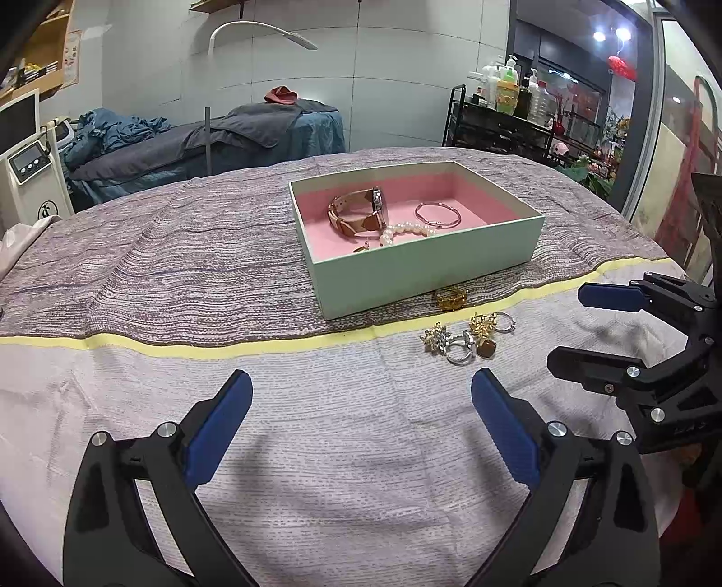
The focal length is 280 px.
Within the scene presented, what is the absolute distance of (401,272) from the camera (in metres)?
0.182

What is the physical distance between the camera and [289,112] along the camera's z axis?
2.477ft

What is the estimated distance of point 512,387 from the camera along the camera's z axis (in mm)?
139

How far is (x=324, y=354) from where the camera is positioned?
0.167m

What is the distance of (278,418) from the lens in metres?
0.130

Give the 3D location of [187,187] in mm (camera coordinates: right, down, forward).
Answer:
(-292, -177, 380)

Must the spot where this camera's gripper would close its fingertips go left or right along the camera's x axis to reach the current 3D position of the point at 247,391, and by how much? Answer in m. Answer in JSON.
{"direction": "left", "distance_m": 0.048}

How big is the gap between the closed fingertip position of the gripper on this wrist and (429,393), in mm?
46

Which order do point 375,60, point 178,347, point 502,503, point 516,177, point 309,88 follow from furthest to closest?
point 309,88
point 375,60
point 516,177
point 178,347
point 502,503

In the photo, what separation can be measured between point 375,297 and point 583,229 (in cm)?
31.8

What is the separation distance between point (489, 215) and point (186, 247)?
323 millimetres

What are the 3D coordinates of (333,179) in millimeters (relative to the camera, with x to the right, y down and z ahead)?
(-28, -116, 271)

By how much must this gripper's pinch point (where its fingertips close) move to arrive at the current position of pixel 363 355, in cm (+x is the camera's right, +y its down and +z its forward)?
(0.2, 0.4, 3.6)

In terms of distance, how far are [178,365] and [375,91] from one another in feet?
4.736

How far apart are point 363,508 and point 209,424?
0.246 feet

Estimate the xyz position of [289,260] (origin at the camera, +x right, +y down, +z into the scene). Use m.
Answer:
(-0.064, -0.028, 0.243)

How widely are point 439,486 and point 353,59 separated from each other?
1.549 meters

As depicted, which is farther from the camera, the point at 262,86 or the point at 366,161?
the point at 262,86

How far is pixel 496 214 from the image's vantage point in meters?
0.257

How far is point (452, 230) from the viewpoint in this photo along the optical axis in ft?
0.891

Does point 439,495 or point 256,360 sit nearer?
point 439,495

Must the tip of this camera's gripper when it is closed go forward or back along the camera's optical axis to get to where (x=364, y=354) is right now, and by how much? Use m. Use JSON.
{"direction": "forward", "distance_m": 0.036}

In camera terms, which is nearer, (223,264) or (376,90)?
(223,264)

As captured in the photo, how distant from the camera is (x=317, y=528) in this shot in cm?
8.6

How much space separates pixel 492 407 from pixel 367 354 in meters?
0.091

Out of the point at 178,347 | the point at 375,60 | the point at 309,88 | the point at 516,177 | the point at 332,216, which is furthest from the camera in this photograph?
the point at 309,88

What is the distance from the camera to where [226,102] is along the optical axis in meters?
1.234
